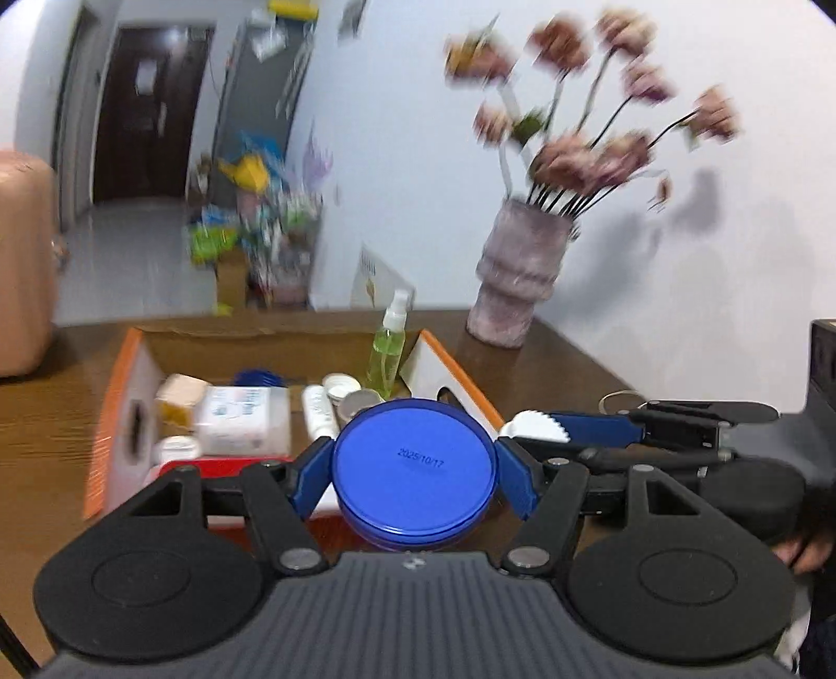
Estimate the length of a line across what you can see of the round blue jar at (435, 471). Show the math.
Actual size ≈ 5.9 cm
Opposite edges: (331, 481), (496, 466)
Size in pixels = √((496 − 331)² + (481 − 466)²) = 166 px
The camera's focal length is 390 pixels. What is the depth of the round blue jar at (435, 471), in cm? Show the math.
Depth = focal length × actual size ÷ size in pixels = 390 × 5.9 ÷ 166 = 13.9 cm
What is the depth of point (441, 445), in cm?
14.3
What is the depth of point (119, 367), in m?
0.26
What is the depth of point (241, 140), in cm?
216.9
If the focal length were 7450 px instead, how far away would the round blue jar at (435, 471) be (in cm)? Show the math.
Depth = focal length × actual size ÷ size in pixels = 7450 × 5.9 ÷ 166 = 264.8 cm
